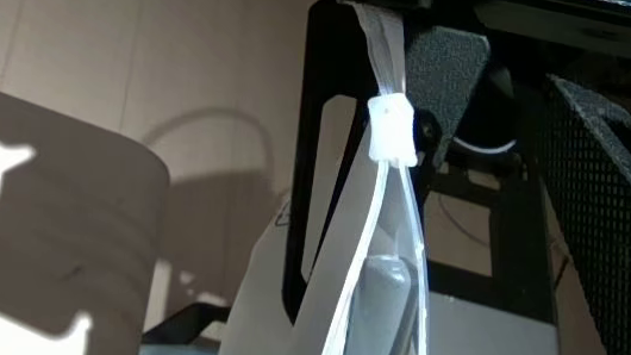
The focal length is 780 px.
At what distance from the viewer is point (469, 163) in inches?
23.08

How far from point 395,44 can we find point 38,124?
226 mm

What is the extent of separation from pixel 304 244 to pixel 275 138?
1.22 m

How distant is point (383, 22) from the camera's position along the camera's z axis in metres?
0.15

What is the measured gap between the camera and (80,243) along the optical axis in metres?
0.32

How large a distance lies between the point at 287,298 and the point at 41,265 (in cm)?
17.5

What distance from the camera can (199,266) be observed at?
1201 millimetres

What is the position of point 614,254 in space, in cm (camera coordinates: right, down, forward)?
(3.6, 0.9, 10.4)

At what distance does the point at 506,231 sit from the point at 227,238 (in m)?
0.72

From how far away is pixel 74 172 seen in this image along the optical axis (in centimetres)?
32.9

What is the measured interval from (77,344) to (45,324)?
15 millimetres

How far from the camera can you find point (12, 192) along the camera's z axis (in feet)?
1.02

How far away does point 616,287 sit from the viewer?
10.3cm

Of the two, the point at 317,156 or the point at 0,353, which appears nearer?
the point at 317,156

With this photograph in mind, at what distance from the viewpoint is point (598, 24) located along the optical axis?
15.7cm

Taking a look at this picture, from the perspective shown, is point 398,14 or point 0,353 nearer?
point 398,14

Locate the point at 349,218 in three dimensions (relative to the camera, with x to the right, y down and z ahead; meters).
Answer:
(0.005, 0.007, 0.134)

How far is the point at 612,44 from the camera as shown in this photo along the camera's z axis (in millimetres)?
172

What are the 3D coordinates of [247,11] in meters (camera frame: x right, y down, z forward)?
(-0.130, -0.315, 1.451)
